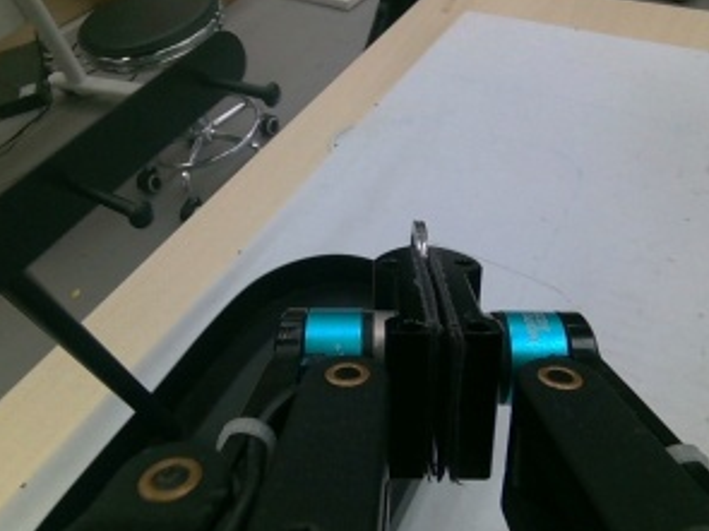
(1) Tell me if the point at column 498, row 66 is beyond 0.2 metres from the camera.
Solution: Yes.
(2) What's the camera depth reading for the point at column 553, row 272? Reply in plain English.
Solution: The photo places the point at column 553, row 272 at a depth of 0.351 metres.
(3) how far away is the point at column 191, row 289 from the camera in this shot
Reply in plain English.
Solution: From the lens, the point at column 191, row 289 is about 0.408 metres away.
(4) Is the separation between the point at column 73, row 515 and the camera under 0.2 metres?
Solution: No.
